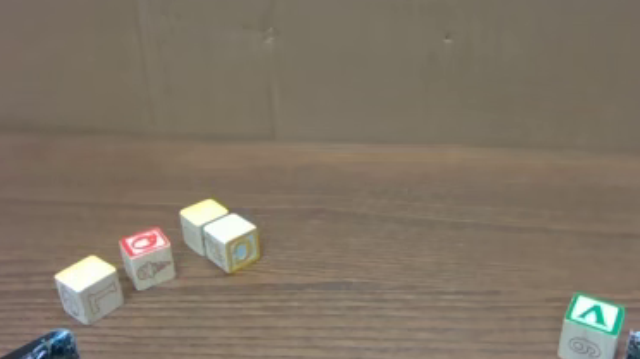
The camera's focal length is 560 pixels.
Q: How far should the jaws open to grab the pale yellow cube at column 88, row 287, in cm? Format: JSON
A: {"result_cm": 4.1}
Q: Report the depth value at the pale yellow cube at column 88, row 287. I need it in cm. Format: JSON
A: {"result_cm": 36.9}
